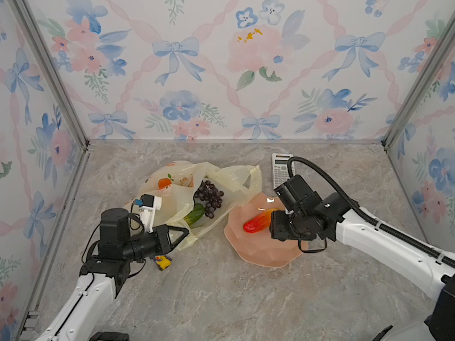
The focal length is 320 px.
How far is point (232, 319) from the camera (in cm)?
83.4
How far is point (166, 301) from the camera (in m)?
0.858
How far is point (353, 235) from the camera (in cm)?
55.5
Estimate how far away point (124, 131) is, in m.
1.252
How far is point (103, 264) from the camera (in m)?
0.626
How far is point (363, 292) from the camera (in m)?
0.884
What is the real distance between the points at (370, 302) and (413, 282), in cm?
42.7
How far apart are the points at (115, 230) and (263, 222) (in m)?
0.473
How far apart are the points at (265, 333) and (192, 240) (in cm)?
30.4
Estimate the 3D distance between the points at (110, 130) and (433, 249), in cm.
110.8
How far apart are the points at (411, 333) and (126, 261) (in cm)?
54.5
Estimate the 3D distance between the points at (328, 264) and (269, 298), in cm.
20.9
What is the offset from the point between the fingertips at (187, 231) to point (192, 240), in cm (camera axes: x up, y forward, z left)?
-2.0, -2.1, -1.6
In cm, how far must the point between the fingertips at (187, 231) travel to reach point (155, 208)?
10.8
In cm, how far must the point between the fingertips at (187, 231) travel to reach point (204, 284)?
18.4
